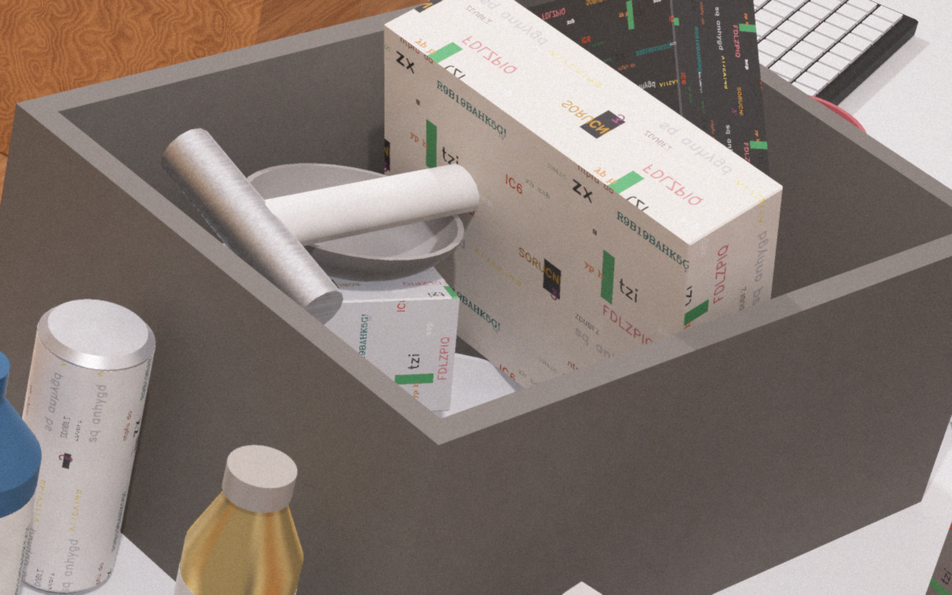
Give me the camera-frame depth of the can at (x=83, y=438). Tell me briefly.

Roughly 1.46 meters.

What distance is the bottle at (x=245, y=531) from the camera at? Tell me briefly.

Its depth is about 1.37 meters.

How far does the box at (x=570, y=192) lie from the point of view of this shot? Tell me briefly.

That's 1.53 meters.

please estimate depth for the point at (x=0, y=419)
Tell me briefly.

1.40 meters or so.

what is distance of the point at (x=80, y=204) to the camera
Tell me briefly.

It's 1.52 meters away.

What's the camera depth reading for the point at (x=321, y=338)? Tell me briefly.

That's 1.42 meters.

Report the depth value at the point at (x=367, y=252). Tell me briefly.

1.59 meters.

